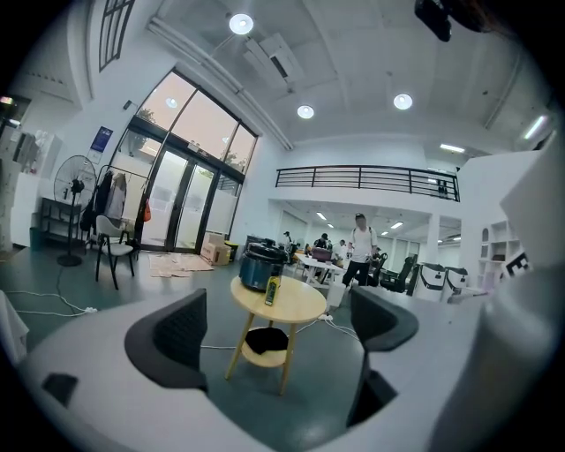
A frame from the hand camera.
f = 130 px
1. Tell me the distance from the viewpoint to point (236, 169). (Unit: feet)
13.0ft
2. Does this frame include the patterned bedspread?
no
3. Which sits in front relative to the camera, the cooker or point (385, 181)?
the cooker
